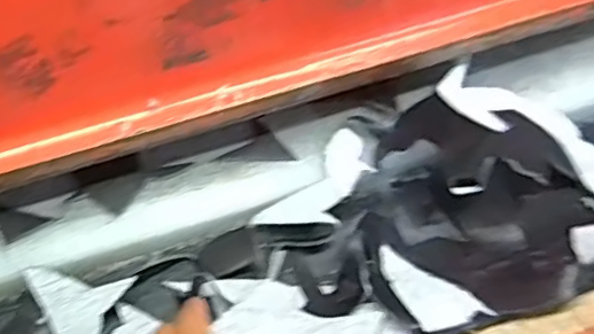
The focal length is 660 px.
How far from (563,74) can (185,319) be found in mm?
408

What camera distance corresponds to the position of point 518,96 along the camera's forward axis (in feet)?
2.026

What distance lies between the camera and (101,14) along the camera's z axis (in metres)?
0.406

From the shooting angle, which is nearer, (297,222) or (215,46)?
(215,46)

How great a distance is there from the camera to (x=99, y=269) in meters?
0.526

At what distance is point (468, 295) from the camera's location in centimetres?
53.0

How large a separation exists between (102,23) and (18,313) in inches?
9.58

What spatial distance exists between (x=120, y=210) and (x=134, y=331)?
95 millimetres

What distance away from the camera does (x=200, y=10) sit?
44.5cm

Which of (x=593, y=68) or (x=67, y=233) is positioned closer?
(x=67, y=233)

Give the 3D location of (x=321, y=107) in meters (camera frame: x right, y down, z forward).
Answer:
(0.018, -0.053, 0.596)

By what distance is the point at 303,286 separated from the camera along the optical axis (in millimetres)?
536

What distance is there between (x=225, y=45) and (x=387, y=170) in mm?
171

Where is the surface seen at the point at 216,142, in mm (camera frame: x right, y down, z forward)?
(-70, -21, 559)

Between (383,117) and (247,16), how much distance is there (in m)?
0.173

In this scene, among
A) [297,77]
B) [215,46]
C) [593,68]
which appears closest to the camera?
[215,46]

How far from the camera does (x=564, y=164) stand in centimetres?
62.9

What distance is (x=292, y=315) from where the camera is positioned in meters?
0.512

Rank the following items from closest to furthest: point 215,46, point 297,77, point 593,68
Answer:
point 215,46 < point 297,77 < point 593,68

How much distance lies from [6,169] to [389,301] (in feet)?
0.993

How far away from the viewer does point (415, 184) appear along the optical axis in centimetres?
60.1

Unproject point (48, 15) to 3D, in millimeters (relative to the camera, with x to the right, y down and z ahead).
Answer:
(-154, -95, 389)
